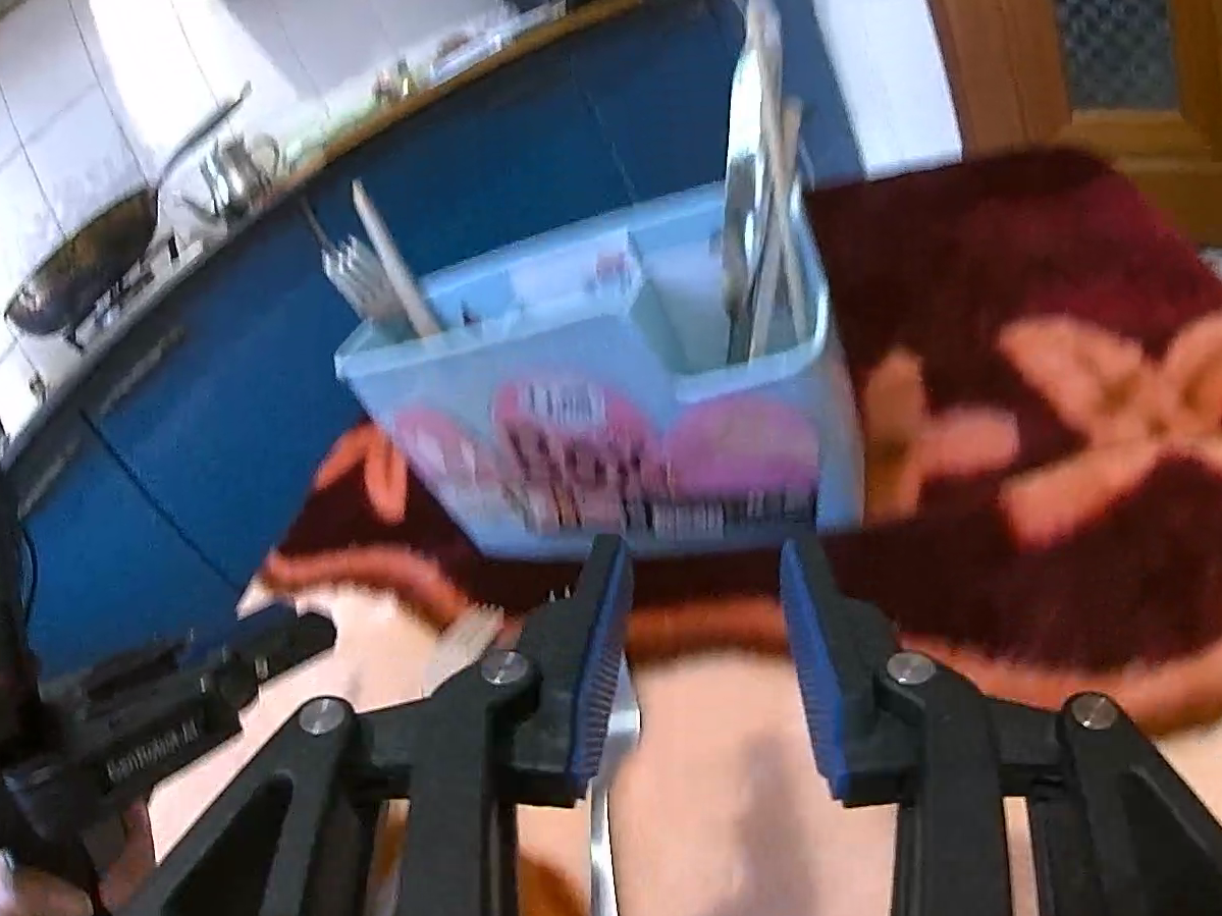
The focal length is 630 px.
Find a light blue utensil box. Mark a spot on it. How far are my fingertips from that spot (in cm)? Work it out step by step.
Where the fingertips would meet: pixel (707, 565), depth ≈ 12.9 cm
Light blue utensil box: pixel (584, 410), depth ≈ 20.1 cm
Ahead = object depth - fingertip depth = 20.1 - 12.9 = 7.2 cm
Right of the fingertips ≈ -3.9 cm
Down from the fingertips ≈ -3.1 cm
Total distance = √(ahead² + right² + down²) = √(7.2² + (-3.9)² + (-3.1)²) = 8.8 cm
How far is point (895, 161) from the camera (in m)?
1.513
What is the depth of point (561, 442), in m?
0.213
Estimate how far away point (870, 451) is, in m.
0.261
